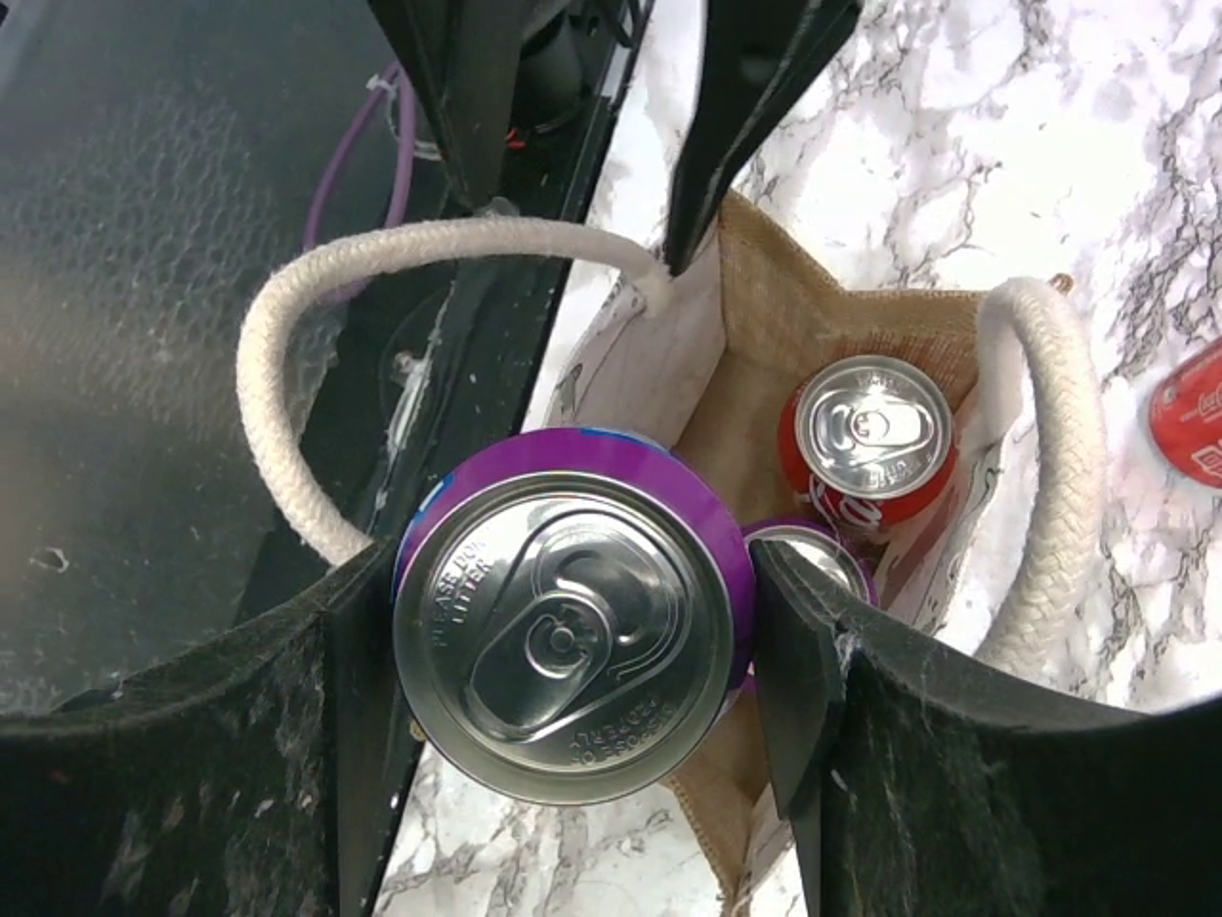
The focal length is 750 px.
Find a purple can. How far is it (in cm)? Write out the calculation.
Location: (575, 600)
Opposite edges: (573, 428), (573, 803)
Apparent span = 803 − 428 = 375 px
Actual span ≈ 6.2 cm
Distance = focal length × actual span ÷ apparent span = 750 × 6.2 ÷ 375 = 12.4 cm
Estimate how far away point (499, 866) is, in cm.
35.8
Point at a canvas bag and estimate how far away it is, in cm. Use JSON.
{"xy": [697, 377], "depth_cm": 37.0}
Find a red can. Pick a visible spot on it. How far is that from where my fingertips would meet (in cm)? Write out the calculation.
Where the fingertips would meet: pixel (580, 554), depth ≈ 14.9 cm
Red can: pixel (867, 425), depth ≈ 26.7 cm
Ahead = object depth − fingertip depth = 26.7 − 14.9 = 11.8 cm
Right of the fingertips ≈ 9.7 cm
Down from the fingertips ≈ -3.1 cm
Total distance = √(ahead² + right² + down²) = √(11.8² + 9.7² + (-3.1)²) = 15.6 cm
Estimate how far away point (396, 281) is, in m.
0.452
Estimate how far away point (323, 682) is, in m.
0.096
